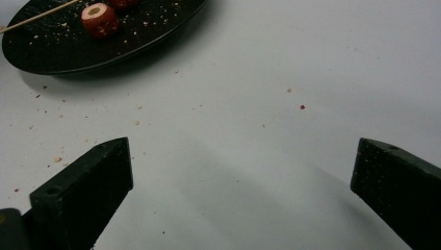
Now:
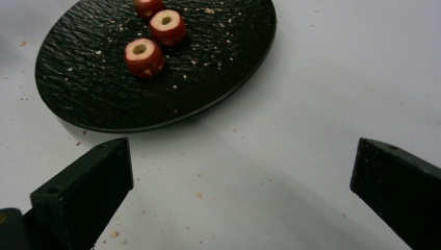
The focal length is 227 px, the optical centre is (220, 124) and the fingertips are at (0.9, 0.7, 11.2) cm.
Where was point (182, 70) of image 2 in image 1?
[134, 29]
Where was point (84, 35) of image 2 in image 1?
[53, 13]
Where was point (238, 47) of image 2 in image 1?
[183, 4]
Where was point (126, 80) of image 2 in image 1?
[84, 42]
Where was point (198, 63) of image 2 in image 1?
[148, 23]
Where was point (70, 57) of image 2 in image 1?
[37, 28]
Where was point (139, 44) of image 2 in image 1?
[95, 7]
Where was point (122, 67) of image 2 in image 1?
[82, 33]
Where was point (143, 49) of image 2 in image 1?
[97, 11]
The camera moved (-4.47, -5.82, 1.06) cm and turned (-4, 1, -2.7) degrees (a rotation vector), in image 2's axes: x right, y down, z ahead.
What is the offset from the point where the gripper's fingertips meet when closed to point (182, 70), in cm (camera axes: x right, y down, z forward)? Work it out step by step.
Same point in image 1: (134, 29)
Lens distortion: small
Corrected for the turn = (134, 29) rotated by (4, -1, 2.7) degrees = (132, 5)
Disparity in y = 5 - 70 = -65 px
Pixels from centre = 5 - 124 = -119 px
Depth = (focal length * move down - pixels from centre * move ahead) / disparity = (227 * (-5.82) - (-119) * 1.06) / (-65) = (-1321.14 - (-126.14)) / (-65) = -1195 / (-65) = 18.4 cm
Right of the camera = (x - centre x) * depth / focal length = (182 - 220) * 18.4 / 227 = -3.1 cm
Down from the camera = (y - centre y) * depth / focal length = (70 - 124) * 18.4 / 227 = -4.4 cm
From the fingertips = (right, down, depth) - fingertips = (-3.1, -4.4, 18.4) - (0.9, 0.7, 11.2) = (-4.0, -5.1, 7.2) cm
If I closed now, would that point be between the fingertips? no
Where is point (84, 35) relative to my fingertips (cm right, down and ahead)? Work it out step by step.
Same point in image 1: (53, 13)
Lens distortion: small
Corrected for the turn = (53, 13) rotated by (4, -1, 2.7) degrees = (46, -17)
Disparity in y = -17 - 35 = -52 px
Pixels from centre = -17 - 124 = -141 px
Depth = (focal length * move down - pixels from centre * move ahead) / disparity = (227 * (-5.82) - (-141) * 1.06) / (-52) = (-1321.14 - (-149.46)) / (-52) = -1171.68 / (-52) = 22.5 cm
Right of the camera = (x - centre x) * depth / focal length = (84 - 220) * 22.5 / 227 = -13.5 cm
Down from the camera = (y - centre y) * depth / focal length = (35 - 124) * 22.5 / 227 = -8.8 cm
From the fingertips = (right, down, depth) - fingertips = (-13.5, -8.8, 22.5) - (0.9, 0.7, 11.2) = (-14.4, -9.5, 11.3) cm
If I closed now, would that point be between the fingertips? no
